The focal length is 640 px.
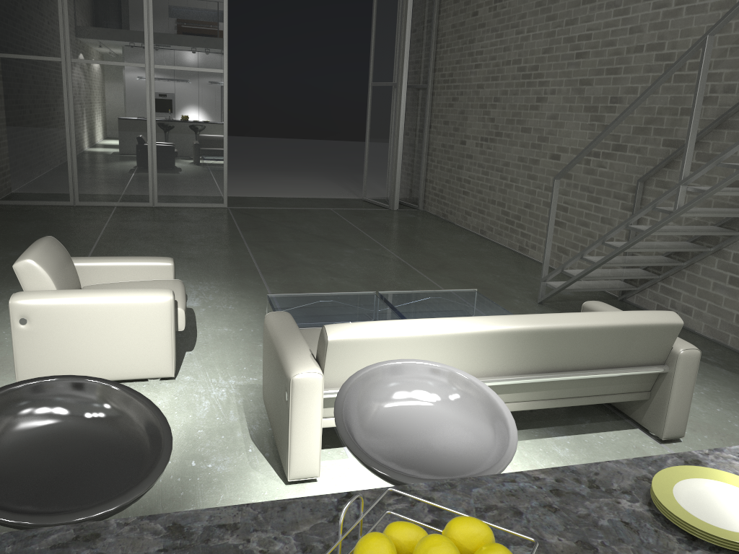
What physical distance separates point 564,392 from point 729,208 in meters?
2.35

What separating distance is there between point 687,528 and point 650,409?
2611 millimetres

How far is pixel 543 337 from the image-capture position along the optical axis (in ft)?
9.64

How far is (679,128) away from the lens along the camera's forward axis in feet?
17.4

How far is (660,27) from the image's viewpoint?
548cm

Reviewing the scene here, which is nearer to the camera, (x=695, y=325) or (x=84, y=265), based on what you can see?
(x=84, y=265)

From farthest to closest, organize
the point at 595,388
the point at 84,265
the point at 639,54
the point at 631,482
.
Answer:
the point at 639,54 → the point at 84,265 → the point at 595,388 → the point at 631,482

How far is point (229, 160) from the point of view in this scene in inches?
701

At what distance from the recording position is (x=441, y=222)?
31.8 ft

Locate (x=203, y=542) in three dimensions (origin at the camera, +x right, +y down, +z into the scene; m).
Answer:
(-0.24, 0.38, 0.92)

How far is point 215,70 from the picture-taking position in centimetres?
933

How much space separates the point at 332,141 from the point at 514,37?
23.4 metres

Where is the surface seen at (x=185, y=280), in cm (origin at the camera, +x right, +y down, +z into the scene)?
(-166, 4, 579)

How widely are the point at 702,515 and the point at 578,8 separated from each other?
6602 mm

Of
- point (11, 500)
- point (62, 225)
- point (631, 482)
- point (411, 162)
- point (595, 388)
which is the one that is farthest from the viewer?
point (411, 162)

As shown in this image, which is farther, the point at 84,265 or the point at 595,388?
the point at 84,265

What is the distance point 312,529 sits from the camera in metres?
0.96

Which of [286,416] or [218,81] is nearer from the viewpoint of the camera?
[286,416]

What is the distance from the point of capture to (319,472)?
2.78m

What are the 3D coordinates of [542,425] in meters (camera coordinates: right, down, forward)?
(0.93, 0.80, 3.45)

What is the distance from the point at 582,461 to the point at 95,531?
8.74 ft

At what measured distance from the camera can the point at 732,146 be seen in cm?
369

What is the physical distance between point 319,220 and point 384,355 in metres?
6.67
